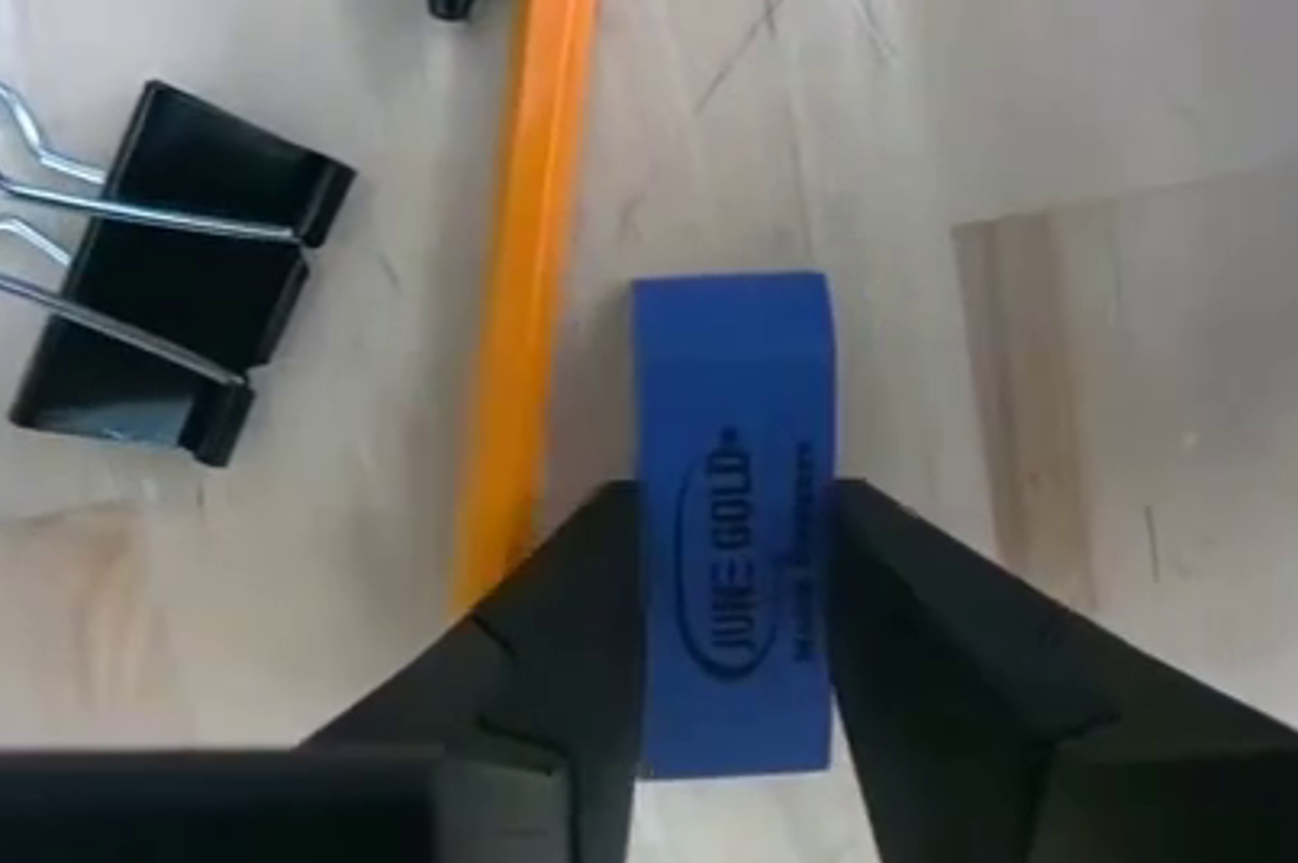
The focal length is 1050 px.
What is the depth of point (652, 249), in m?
0.099
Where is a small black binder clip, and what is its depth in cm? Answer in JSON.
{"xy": [214, 201], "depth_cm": 9.3}
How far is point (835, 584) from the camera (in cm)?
9.5
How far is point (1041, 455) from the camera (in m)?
0.104
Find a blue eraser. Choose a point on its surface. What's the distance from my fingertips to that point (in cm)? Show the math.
Where the fingertips would meet: at (758, 542), depth ≈ 10.9 cm
Blue eraser: at (729, 330), depth ≈ 9.1 cm
Ahead = object depth − fingertip depth = 9.1 − 10.9 = -1.8 cm
Right of the fingertips ≈ -0.4 cm
Down from the fingertips ≈ -2.1 cm
Distance = √(ahead² + right² + down²) = √((-1.8)² + (-0.4)² + (-2.1)²) = 2.8 cm
